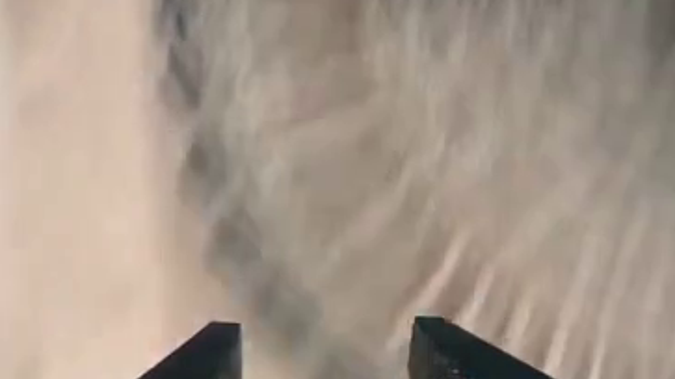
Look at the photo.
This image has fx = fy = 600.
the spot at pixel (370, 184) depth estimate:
194 mm
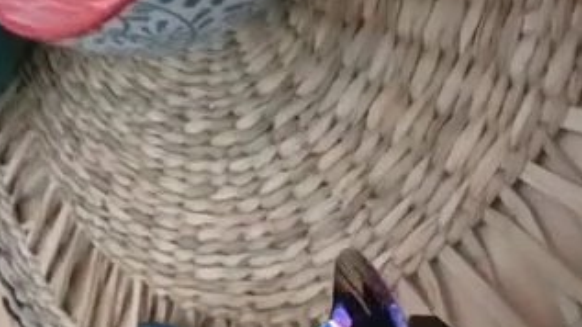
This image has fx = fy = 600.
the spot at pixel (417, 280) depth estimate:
150 mm
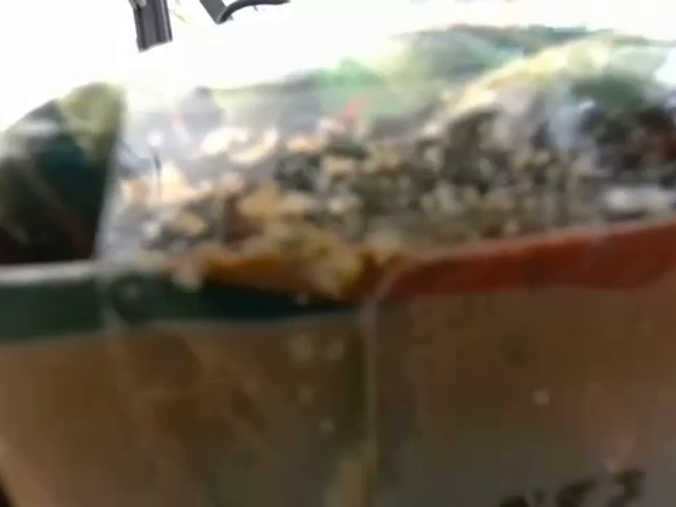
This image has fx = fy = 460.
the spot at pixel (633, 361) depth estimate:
53 mm
